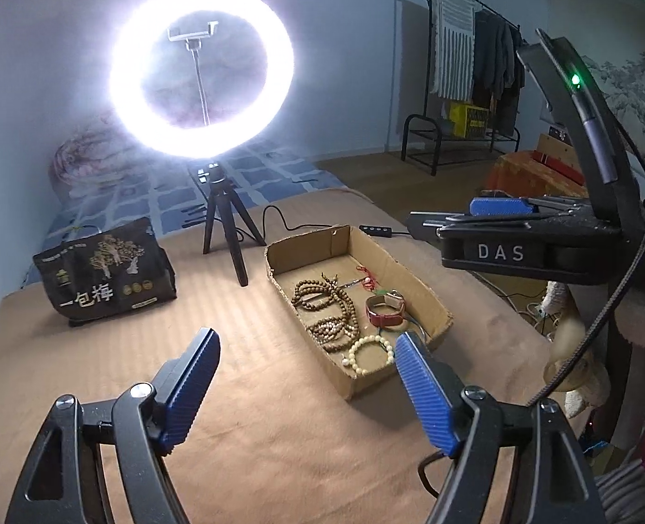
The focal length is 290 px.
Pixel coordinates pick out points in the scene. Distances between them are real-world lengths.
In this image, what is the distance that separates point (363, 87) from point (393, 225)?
1.63 meters

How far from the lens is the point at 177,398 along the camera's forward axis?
0.07m

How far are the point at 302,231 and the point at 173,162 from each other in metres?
0.79

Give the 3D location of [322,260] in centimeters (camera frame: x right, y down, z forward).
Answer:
(0.0, -0.2, 51.5)

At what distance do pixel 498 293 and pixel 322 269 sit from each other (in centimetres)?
78.8

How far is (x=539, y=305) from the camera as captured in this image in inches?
32.36

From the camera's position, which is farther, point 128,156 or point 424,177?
point 424,177

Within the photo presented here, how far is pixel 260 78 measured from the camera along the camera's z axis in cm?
33.8

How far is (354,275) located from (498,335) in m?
0.27

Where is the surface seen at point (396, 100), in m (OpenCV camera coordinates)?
(0.605, -1.272, 1.950)

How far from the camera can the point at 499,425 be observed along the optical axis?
62mm

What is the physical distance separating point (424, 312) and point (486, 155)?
2.76 m

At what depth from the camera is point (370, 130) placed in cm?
202.0

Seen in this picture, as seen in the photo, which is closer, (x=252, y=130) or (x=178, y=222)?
(x=252, y=130)

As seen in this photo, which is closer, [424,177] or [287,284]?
[287,284]

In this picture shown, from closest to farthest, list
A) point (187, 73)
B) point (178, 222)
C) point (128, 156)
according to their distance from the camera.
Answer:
point (187, 73) → point (178, 222) → point (128, 156)

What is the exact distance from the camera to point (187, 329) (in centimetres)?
38.7

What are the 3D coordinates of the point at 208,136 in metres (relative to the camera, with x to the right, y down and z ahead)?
(-0.164, -0.184, 0.366)

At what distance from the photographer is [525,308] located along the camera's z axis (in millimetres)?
845

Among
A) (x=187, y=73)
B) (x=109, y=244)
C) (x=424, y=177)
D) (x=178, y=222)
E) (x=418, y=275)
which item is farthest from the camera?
(x=424, y=177)

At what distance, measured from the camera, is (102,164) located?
82.6 cm

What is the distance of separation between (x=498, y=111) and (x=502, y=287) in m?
1.88

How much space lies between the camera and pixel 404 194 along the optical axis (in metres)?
1.56
